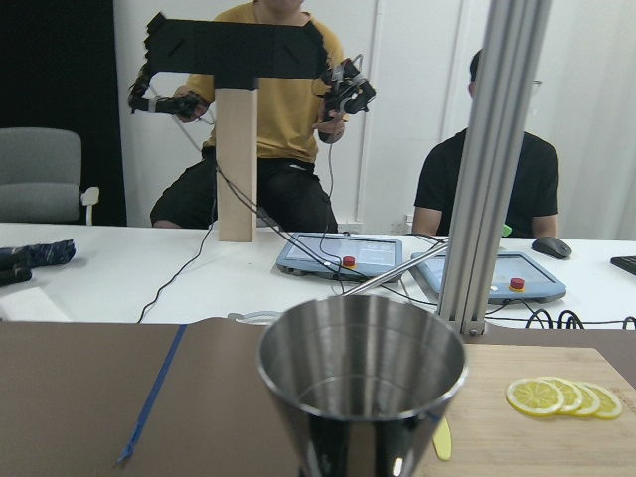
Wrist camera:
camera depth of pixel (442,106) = 245.1 cm
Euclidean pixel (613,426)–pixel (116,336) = 60.7 cm
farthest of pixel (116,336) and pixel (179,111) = Pixel (179,111)
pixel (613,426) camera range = 47.9 cm
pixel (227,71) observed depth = 111.5 cm
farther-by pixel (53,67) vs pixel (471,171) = 154.7 cm
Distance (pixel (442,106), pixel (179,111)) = 156.1 cm
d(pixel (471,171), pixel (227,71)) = 74.9 cm
